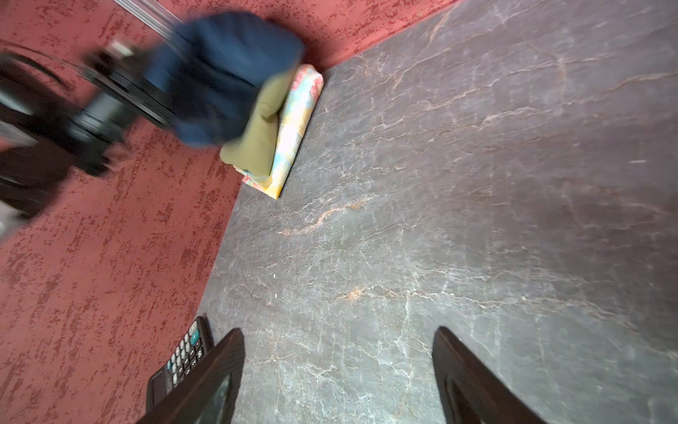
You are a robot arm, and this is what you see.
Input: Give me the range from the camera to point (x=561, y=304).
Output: about 15.5 centimeters
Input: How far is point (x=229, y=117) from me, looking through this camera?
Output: about 38.1 centimeters
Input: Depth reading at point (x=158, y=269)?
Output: about 51.2 centimeters
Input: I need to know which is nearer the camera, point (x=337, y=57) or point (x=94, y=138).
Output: point (x=94, y=138)
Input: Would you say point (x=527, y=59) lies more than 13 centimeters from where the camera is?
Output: yes
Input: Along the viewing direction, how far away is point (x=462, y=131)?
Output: about 23.8 centimeters
